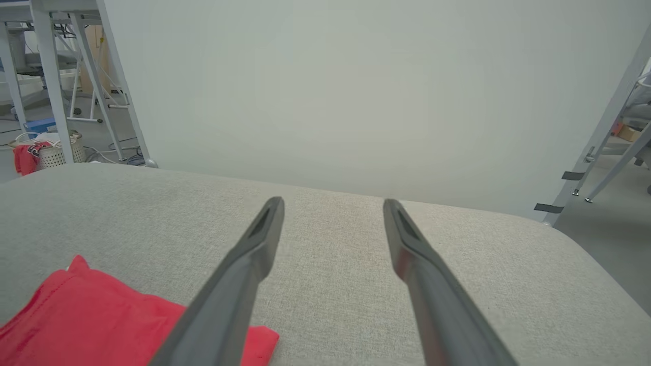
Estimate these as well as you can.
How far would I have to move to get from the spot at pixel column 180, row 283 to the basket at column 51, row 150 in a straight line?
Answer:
About 1492mm.
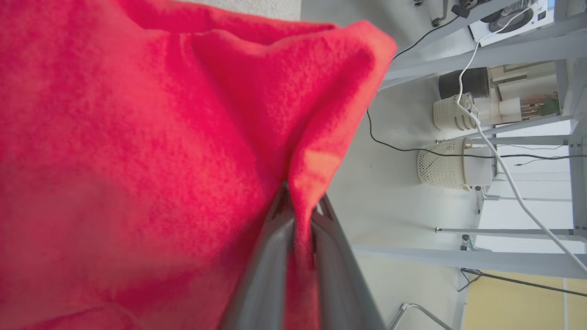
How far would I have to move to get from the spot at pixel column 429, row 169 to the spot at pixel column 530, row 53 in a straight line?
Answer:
About 1098mm.
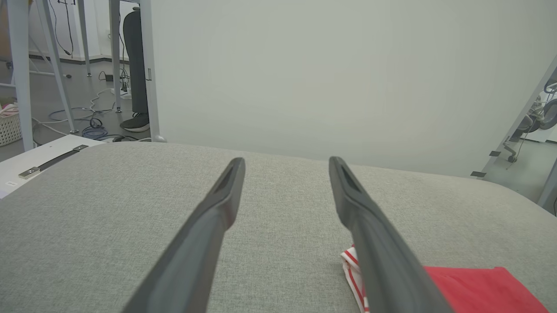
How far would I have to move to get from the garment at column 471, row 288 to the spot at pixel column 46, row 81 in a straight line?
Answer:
About 2869mm.
